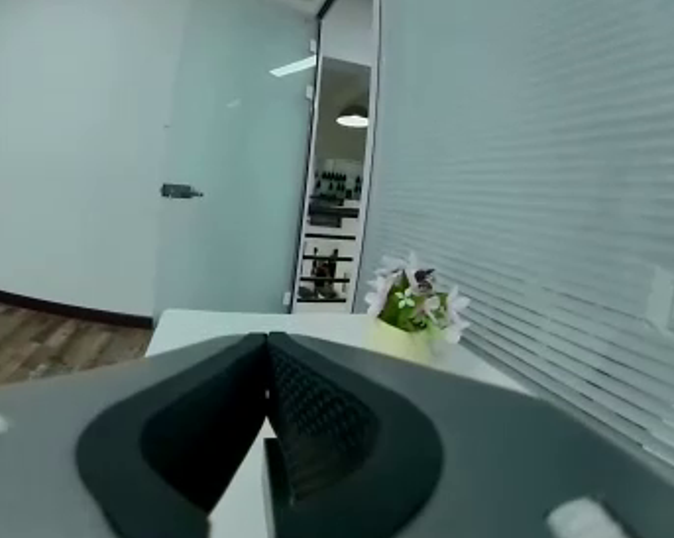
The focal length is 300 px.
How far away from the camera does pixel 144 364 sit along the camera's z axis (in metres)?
0.076

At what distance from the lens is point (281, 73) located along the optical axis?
5.541 feet

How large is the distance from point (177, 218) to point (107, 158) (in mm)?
644

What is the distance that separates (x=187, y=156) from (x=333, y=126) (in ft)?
4.180

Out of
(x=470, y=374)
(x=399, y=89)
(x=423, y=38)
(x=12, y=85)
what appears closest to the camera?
(x=470, y=374)

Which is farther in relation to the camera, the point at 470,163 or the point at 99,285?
the point at 99,285

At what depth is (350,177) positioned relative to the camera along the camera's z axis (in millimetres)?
2478

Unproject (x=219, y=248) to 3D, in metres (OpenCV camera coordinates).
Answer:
(-0.747, -0.111, 1.814)

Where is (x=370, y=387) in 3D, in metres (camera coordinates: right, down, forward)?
(0.009, 0.031, 0.081)

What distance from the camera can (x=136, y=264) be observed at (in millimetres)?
1709

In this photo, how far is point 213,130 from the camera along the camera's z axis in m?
1.591

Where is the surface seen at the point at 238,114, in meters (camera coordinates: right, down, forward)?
(-0.605, -0.967, 1.634)

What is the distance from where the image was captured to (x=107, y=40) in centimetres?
118.4

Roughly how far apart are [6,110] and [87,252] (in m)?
1.229

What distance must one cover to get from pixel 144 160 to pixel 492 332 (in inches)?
76.54

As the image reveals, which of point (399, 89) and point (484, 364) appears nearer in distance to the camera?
point (484, 364)

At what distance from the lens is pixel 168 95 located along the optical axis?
145.4 cm

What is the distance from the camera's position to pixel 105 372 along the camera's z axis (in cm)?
6.6

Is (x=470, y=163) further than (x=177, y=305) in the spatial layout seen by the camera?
No

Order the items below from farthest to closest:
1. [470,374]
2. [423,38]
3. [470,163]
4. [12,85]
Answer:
[12,85] → [423,38] → [470,163] → [470,374]

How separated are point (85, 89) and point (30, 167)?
2.256 ft

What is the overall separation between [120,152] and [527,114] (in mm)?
2040

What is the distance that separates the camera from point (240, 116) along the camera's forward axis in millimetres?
1644
